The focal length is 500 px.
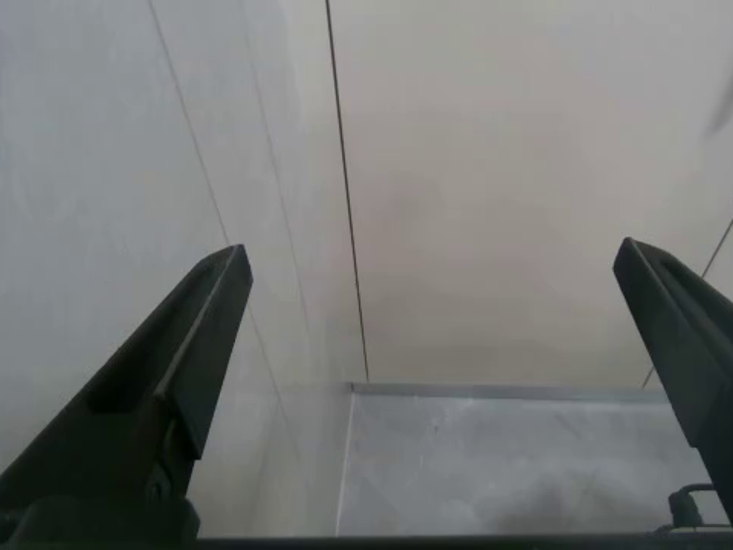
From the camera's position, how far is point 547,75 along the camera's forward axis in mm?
451

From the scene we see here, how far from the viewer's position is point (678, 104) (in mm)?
457

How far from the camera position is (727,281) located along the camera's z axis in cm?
60.3

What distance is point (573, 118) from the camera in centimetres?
47.6

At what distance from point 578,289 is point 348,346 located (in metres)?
0.334

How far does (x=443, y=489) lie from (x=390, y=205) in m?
0.458

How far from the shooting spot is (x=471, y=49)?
0.444 metres

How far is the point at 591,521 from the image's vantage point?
705 mm

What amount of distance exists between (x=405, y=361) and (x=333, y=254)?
0.772 ft

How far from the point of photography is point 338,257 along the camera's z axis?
2.067ft

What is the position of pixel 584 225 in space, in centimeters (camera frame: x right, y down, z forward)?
(25.2, -5.8, 56.2)

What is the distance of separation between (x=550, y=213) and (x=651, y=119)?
5.39 inches

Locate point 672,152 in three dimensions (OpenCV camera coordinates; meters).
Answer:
(0.314, -0.126, 0.490)

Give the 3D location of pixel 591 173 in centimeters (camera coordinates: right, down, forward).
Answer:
(23.9, -10.8, 51.5)

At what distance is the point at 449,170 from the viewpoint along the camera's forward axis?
530mm

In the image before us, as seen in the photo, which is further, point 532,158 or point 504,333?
point 504,333

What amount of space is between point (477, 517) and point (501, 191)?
488 mm

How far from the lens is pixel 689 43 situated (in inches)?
16.55

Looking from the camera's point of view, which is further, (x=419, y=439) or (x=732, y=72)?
(x=419, y=439)

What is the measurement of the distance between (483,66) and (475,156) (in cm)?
9.3

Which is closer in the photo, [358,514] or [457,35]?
[457,35]
